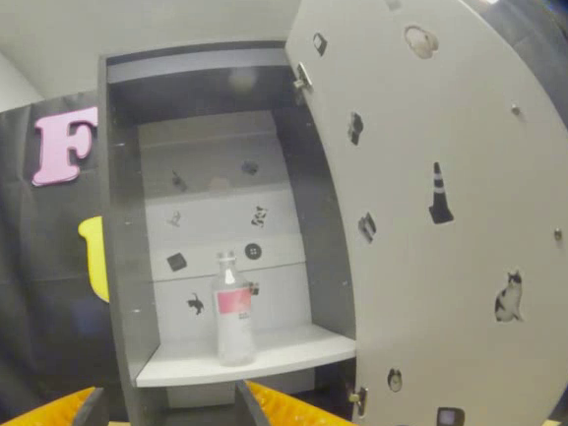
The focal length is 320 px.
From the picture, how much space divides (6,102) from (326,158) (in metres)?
2.501

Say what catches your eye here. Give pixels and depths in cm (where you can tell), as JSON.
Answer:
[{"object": "bottle", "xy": [232, 309], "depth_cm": 46.6}, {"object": "cabinet door", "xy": [448, 205]}]

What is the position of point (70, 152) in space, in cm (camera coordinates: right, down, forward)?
(-76.7, -27.7, 94.7)

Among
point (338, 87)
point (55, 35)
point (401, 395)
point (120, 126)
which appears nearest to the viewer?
point (401, 395)

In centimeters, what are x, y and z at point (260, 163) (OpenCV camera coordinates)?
(-5.9, -14.8, 83.3)

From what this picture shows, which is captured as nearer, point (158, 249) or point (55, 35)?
point (158, 249)

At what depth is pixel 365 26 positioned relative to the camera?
0.327m

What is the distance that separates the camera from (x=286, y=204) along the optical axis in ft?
2.673

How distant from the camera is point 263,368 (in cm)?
44.0

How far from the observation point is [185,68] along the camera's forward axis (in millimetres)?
558

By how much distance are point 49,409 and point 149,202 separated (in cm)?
71.7

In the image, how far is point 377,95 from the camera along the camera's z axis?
1.194 feet

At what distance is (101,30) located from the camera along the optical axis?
5.966ft

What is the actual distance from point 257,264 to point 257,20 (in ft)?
7.933

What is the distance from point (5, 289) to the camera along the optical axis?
71.0cm

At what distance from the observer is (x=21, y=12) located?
48.98 inches

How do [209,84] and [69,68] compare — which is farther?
[69,68]

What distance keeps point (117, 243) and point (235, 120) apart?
570 millimetres
